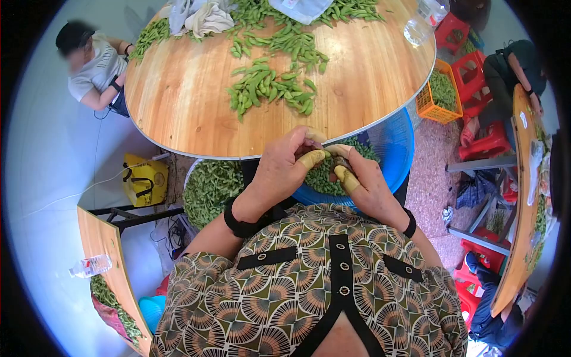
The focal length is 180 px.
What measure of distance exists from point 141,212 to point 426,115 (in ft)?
7.325

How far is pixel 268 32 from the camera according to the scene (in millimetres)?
353

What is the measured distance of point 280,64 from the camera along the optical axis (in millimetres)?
340

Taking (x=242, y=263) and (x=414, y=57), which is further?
(x=414, y=57)

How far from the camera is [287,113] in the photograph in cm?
33.3

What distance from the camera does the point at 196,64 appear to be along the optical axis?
1.226 feet

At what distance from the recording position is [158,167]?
1108 millimetres

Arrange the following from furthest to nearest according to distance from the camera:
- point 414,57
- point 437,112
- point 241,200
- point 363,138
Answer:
point 437,112 > point 363,138 > point 414,57 > point 241,200

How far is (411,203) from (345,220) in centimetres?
100.4

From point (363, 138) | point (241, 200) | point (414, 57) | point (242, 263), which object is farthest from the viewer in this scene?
point (363, 138)

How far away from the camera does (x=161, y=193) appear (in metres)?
1.100

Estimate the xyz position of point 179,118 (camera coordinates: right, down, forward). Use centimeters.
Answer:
(-25.1, -13.5, 37.1)

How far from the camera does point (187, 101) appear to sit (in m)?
0.370

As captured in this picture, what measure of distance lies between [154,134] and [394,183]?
645 millimetres

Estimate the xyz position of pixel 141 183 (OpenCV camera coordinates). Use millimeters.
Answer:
(-934, 52, 924)

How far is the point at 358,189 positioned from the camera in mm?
239

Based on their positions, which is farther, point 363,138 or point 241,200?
point 363,138

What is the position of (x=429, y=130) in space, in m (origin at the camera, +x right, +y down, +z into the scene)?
(1.062, -0.326, 0.997)

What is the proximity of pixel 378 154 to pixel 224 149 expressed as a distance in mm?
471

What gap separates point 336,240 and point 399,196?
1.271 feet

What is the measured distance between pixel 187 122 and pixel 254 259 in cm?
33.1

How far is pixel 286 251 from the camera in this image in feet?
0.700

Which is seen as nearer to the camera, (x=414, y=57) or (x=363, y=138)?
(x=414, y=57)
